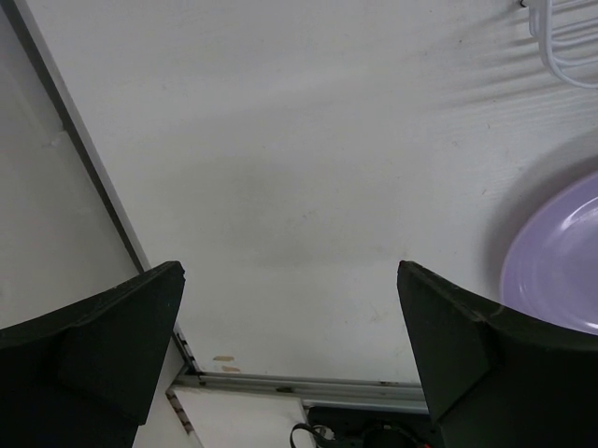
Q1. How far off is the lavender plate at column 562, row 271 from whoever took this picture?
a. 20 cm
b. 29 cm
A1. b

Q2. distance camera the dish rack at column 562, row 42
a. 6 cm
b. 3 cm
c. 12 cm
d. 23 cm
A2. d

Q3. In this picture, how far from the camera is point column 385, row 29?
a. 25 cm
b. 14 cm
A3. a

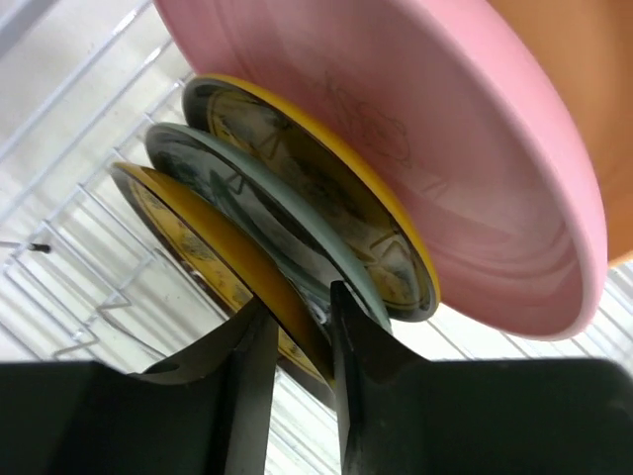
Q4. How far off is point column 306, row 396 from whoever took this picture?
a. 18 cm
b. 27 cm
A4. b

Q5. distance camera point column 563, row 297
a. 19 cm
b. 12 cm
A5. b

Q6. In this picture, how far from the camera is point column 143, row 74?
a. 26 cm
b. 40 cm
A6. a

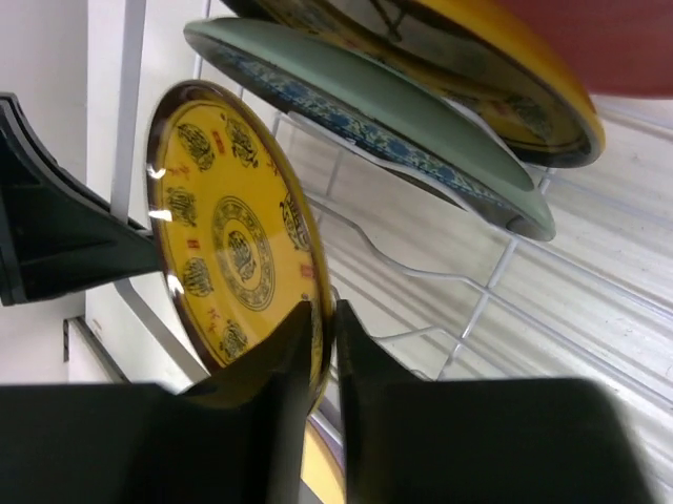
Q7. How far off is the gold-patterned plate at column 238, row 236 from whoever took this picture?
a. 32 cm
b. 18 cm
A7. b

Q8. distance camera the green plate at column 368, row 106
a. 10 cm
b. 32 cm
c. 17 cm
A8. a

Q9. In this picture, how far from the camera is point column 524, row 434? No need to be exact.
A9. 3 cm

